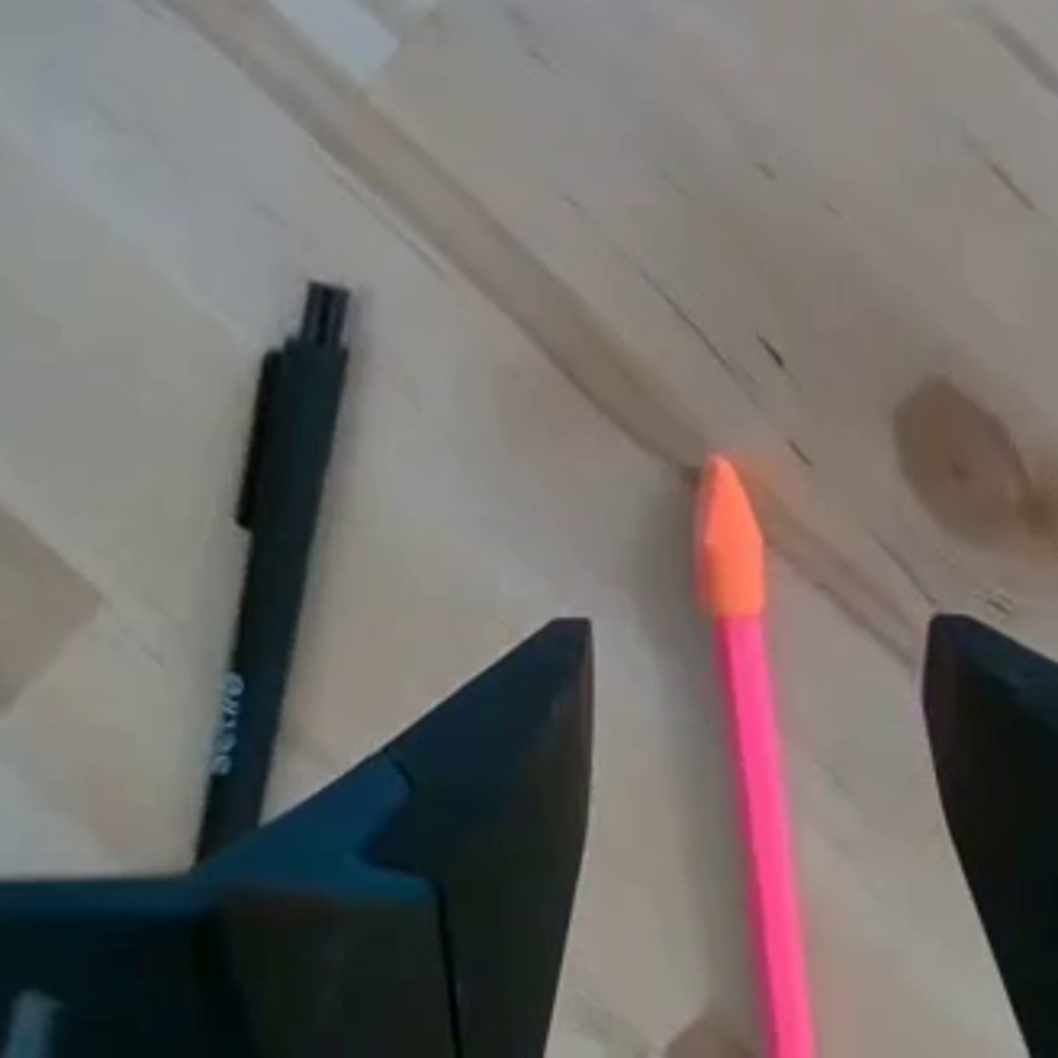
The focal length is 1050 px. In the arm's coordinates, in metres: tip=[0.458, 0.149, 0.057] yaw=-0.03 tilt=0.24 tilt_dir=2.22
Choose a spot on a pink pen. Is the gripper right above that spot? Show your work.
Pink pen: at (728, 529)
Spot straight below the gripper: (794, 535)
Offset right in the image ≈ -0.010 m
Offset up in the image ≈ 0.002 m
Image right, in the arm's axes = (cos(yaw), sin(yaw)) = (cos(-0.03), sin(-0.03)) = (1.000, -0.030)
Image up, in the arm's axes = (-sin(yaw), cos(yaw)) = (0.030, 1.000)
Move = offset right · image right + offset up · image up = -0.010 · (1.000, -0.030) + 0.002 · (0.030, 1.000) = (-0.010, 0.002) m
New position = tip + move = (0.458, 0.149) + (-0.010, 0.002) = (0.448, 0.151) m
Length of the move = √((-0.010)² + 0.002²) = 0.010 m
Lined up (within 0.02 m)? 0.010 < 0.02, so yes
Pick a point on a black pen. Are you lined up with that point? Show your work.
Black pen: at (300, 368)
Spot straight below the gripper: (794, 535)
Offset right in the image ≈ -0.078 m
Offset up in the image ≈ 0.026 m
Image right, in the arm's axes = (cos(yaw), sin(yaw)) = (cos(-0.03), sin(-0.03)) = (1.000, -0.030)
Image up, in the arm's axes = (-sin(yaw), cos(yaw)) = (0.030, 1.000)
Move = offset right · image right + offset up · image up = -0.078 · (1.000, -0.030) + 0.026 · (0.030, 1.000) = (-0.077, 0.028) m
New position = tip + move = (0.458, 0.149) + (-0.077, 0.028) = (0.381, 0.177) m
Length of the move = √((-0.077)² + 0.028²) = 0.082 m
Lined up (within 0.02 m)? 0.082 ≥ 0.02, so no
